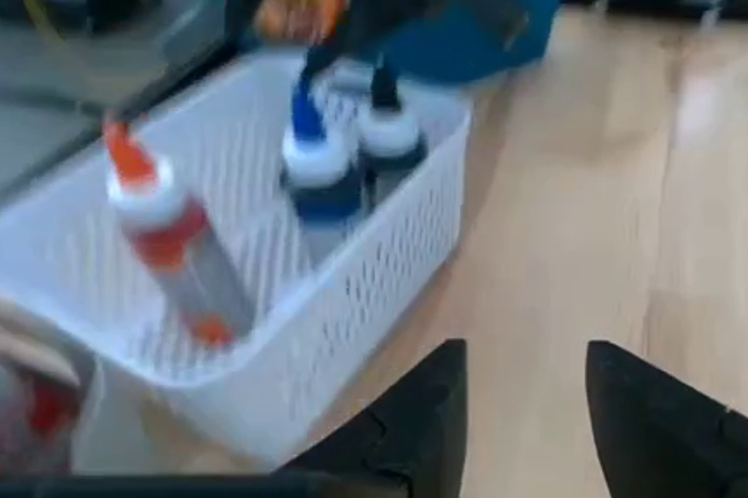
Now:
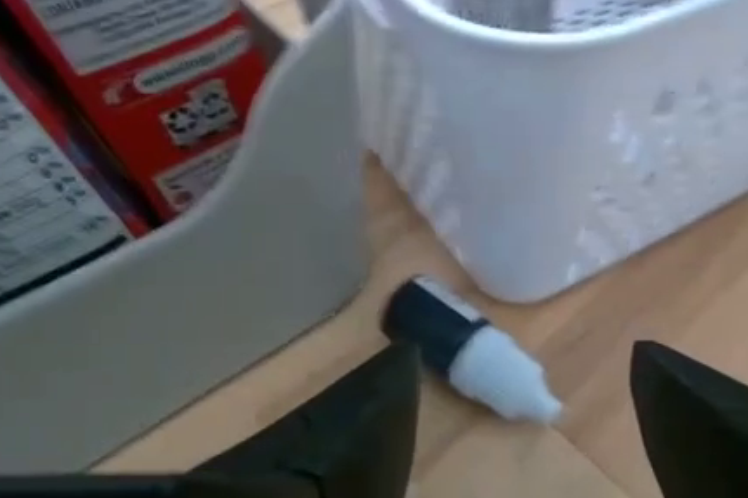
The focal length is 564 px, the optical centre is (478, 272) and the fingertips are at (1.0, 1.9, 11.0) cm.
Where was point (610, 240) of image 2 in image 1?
[317, 399]
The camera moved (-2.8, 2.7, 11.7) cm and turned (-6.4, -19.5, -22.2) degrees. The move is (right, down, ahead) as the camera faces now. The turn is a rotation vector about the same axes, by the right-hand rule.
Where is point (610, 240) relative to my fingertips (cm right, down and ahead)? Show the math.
Match in image 1: (317, 399)
Lens distortion: small
With the camera's turn undone = (317, 399) rotated by (6.4, 19.5, 22.2) degrees = (488, 301)
Shift in x = 488 - 610 = -122 px
Pixels from centre = 488 - 478 = 10 px
Depth = (focal length * move right - pixels from centre * move ahead) / shift = (564 * (-2.8) - 10 * 11.7) / (-122) = (-1579.2 - 117) / (-122) = -1696.2 / (-122) = 13.9 cm
Right of the camera = (x - centre x) * depth / focal length = (610 - 478) * 13.9 / 564 = 3.3 cm
Down from the camera = (y - centre y) * depth / focal length = (240 - 272) * 13.9 / 564 = -0.8 cm
Offset = (right, down, depth) - fingertips = (3.3, -0.8, 13.9) - (1.0, 1.9, 11.0) = (2.3, -2.7, 2.9) cm
Between the fingers? no
